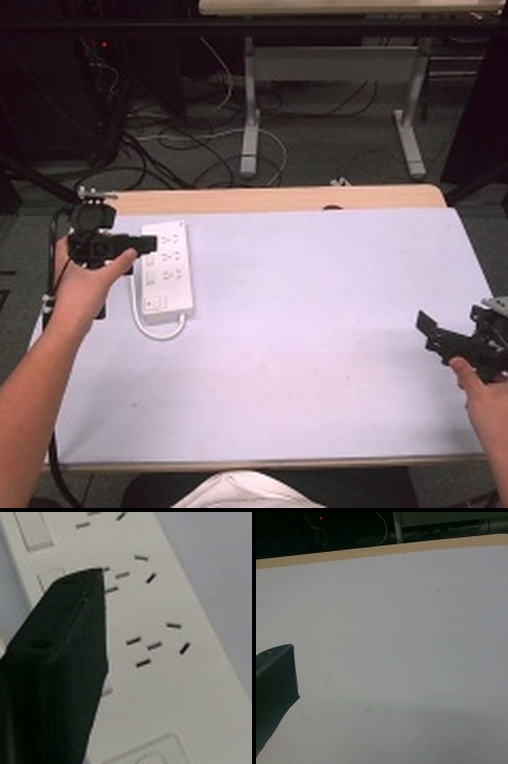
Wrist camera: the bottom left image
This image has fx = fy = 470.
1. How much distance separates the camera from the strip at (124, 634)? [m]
Approx. 0.243 metres.
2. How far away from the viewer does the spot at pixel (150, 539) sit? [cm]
Approx. 26.5 centimetres.
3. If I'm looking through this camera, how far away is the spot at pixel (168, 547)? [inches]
Approx. 10.4 inches.
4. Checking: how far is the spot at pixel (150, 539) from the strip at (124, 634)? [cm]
Approx. 6.0 centimetres.
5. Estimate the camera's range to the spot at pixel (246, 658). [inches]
Approx. 10.6 inches.
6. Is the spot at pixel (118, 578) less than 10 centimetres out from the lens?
No.
